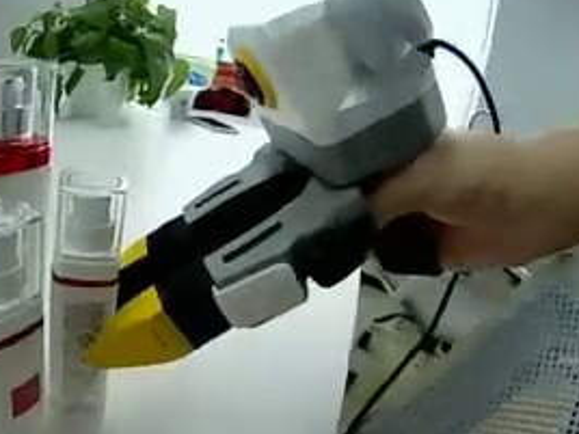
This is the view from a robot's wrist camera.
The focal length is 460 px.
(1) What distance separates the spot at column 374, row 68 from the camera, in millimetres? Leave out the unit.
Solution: 156
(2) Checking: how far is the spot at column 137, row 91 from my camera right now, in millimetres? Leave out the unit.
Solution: 991
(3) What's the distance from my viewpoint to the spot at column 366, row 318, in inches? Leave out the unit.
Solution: 68.9
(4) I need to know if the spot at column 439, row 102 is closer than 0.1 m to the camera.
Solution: No
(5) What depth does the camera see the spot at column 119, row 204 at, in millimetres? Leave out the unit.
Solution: 176
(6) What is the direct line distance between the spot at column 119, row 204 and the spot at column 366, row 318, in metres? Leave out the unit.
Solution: 1.664
